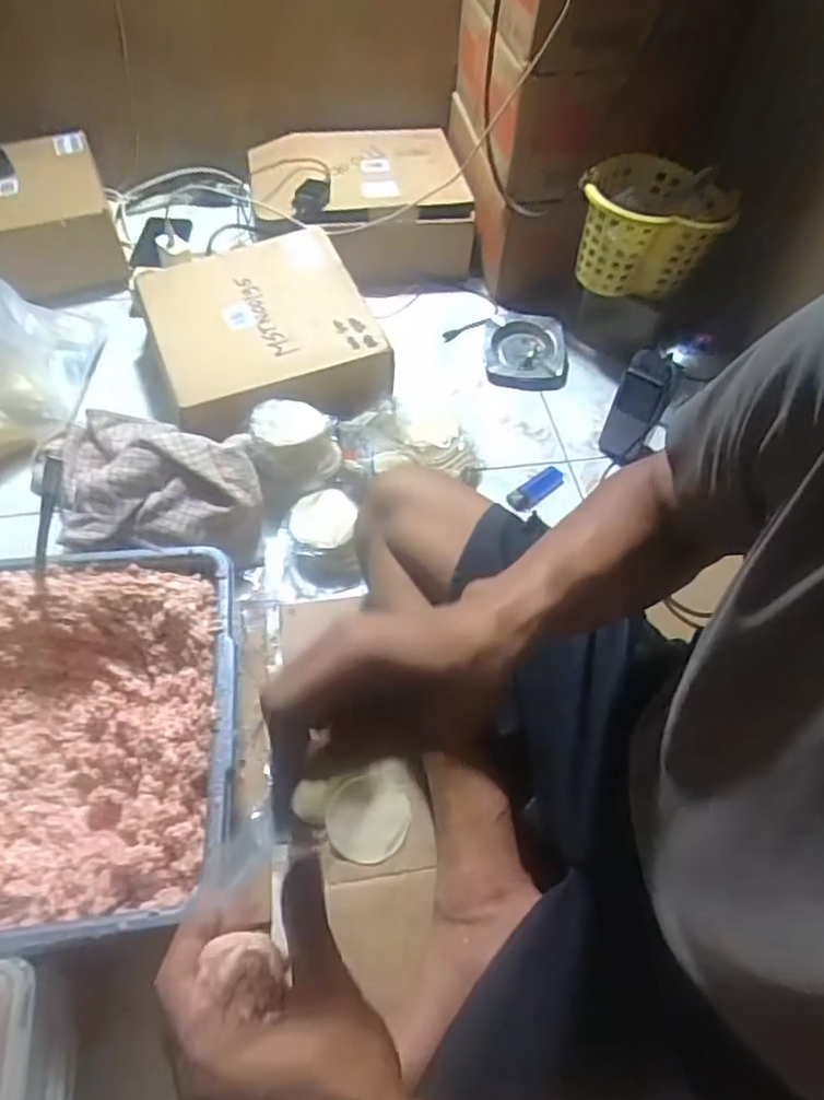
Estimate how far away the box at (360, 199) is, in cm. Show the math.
Opposite edges: (252, 207), (474, 207)
True size ≈ 35.3 cm
Size in pixels = 474 − 252 = 222 px
Focal length ≈ 680 px
Distance = focal length × true size ÷ size in pixels = 680 × 35.3 ÷ 222 = 108.1 cm
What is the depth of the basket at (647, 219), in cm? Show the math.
Opposite edges: (582, 225), (735, 224)
True size ≈ 19.8 cm
Size in pixels = √((735 − 582)² + (225 − 224)²) = 153 px
Distance = focal length × true size ÷ size in pixels = 680 × 19.8 ÷ 153 = 88.0 cm
